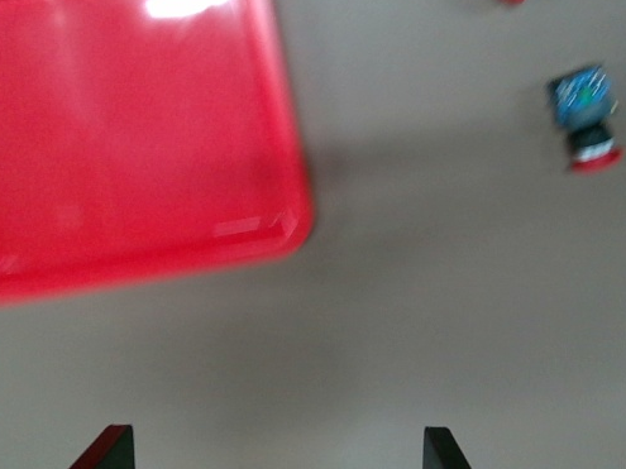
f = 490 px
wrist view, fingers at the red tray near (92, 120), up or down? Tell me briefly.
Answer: Up.
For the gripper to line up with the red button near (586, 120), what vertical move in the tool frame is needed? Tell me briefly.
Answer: Approximately 14.6 cm up.
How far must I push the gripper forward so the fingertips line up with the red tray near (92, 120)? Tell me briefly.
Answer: Roughly 26.3 cm ahead of the tips.
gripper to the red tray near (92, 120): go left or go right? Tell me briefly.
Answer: Hmm, left.
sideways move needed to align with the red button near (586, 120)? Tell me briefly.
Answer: That's 22.6 cm right.
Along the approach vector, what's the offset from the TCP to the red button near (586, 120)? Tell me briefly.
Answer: 23.2 cm in the pointing direction.
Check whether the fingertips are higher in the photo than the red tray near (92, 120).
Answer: No.
